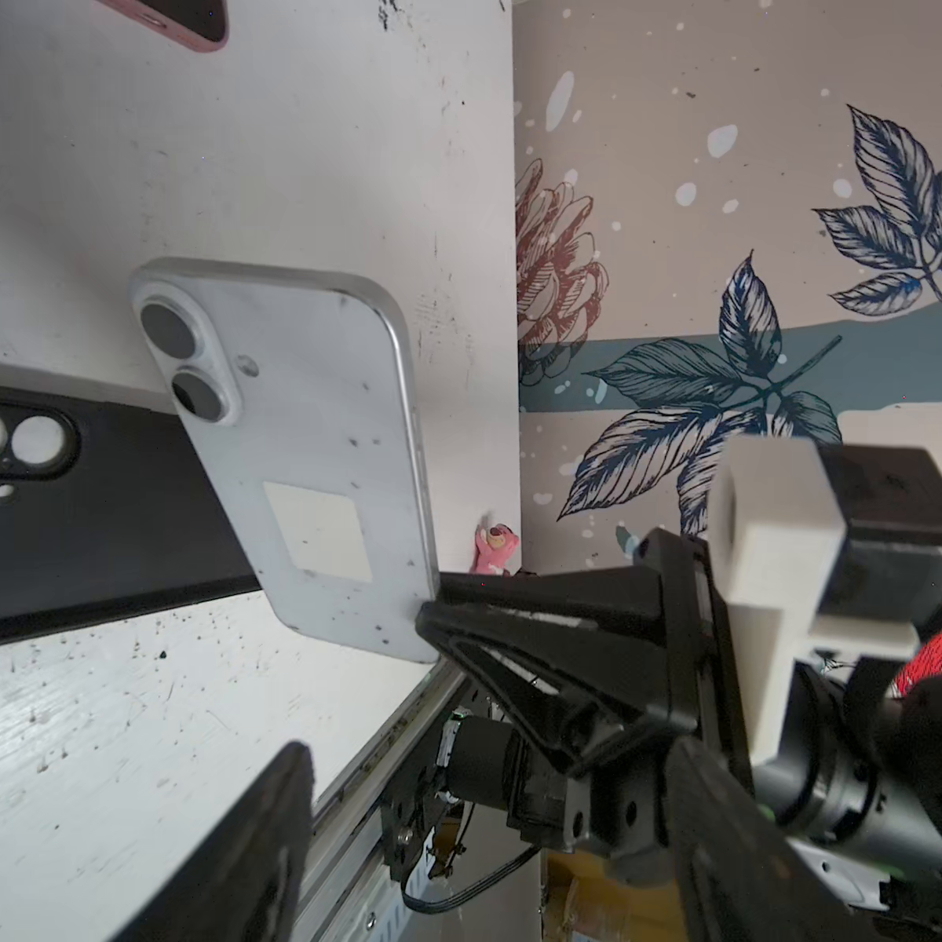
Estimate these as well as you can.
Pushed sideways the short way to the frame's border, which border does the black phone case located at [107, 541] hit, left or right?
Left.

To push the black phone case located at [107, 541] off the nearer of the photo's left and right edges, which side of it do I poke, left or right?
Right.

